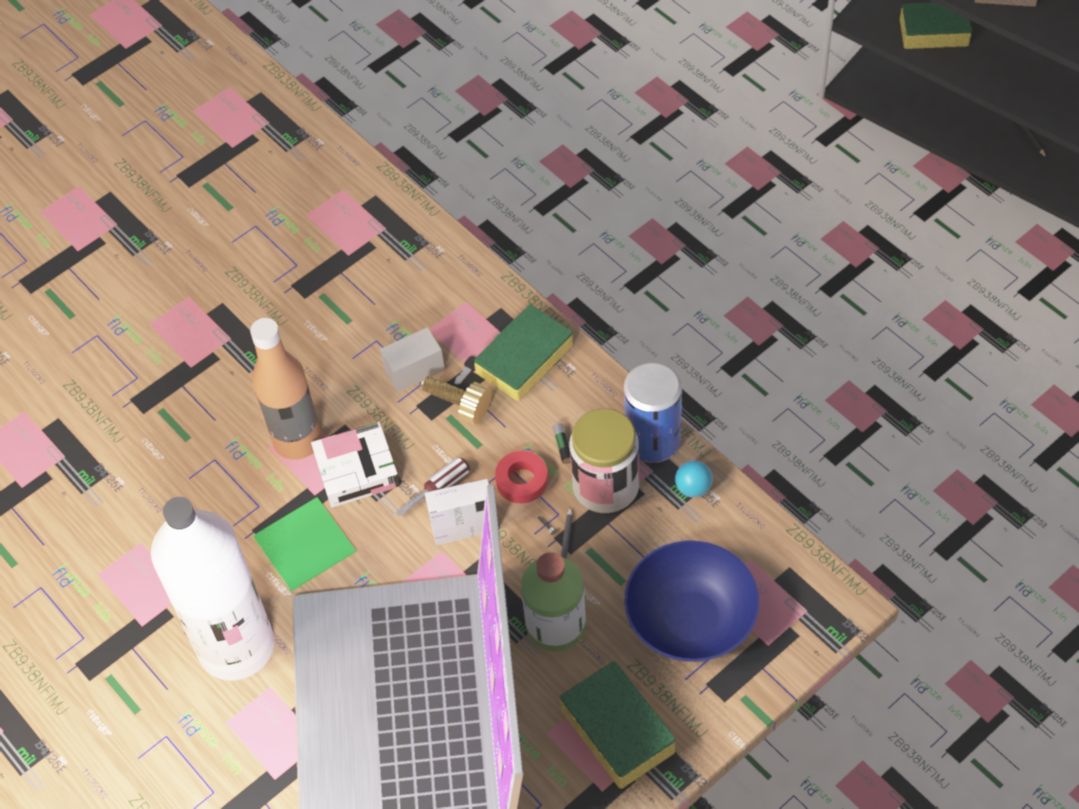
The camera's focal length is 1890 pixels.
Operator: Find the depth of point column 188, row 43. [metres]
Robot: I'd say 2.64m.
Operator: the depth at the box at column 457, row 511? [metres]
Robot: Close to 2.14m.
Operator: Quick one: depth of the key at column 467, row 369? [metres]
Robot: Roughly 2.32m from the viewpoint.
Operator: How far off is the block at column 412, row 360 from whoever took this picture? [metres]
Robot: That's 2.28m.
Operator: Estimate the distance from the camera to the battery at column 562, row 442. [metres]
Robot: Close to 2.24m.
